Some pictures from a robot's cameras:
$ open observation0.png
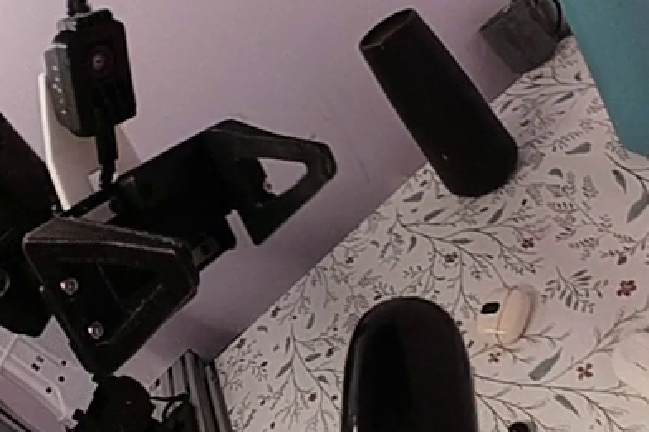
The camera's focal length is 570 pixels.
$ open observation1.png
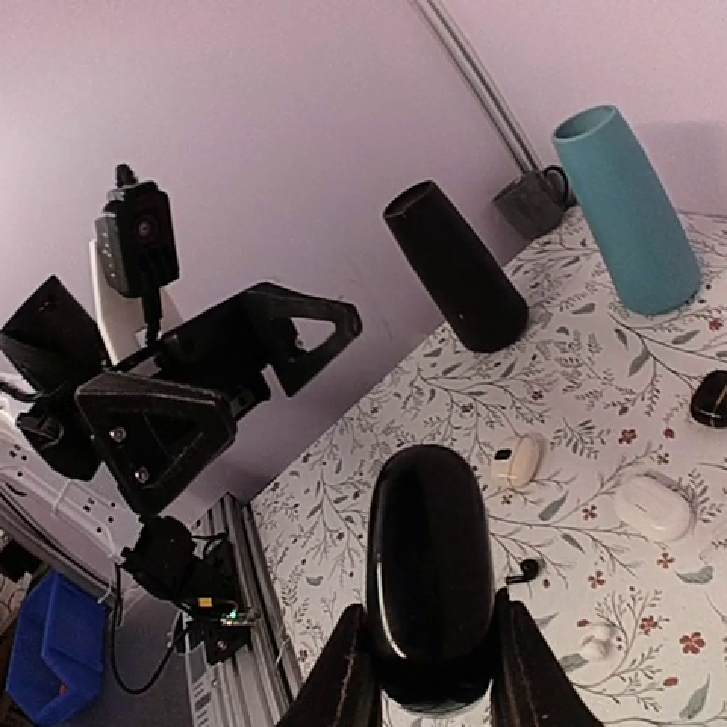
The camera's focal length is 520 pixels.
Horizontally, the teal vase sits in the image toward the right.
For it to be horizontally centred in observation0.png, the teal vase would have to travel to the left.
